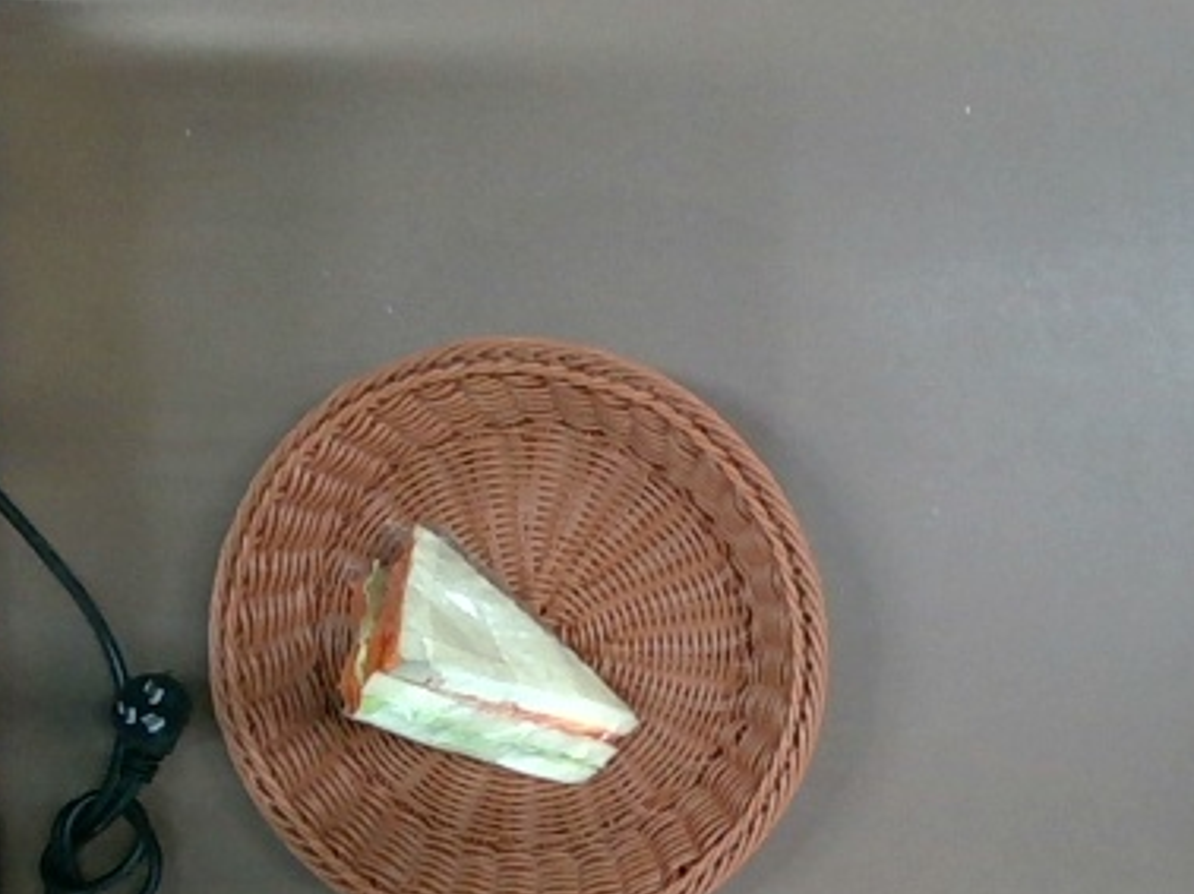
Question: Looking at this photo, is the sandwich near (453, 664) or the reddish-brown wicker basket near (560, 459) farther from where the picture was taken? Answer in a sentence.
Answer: Checking the sandwich near (453, 664) against the reddish-brown wicker basket near (560, 459), the farther from the camera turns out to be the reddish-brown wicker basket.

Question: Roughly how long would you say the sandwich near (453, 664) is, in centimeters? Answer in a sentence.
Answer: In real life, the sandwich near (453, 664) is about 13.5 centimeters long.

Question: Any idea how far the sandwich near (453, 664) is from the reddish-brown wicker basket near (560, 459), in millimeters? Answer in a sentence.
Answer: From the sandwich near (453, 664) to the reddish-brown wicker basket near (560, 459) it is 134 millimeters.

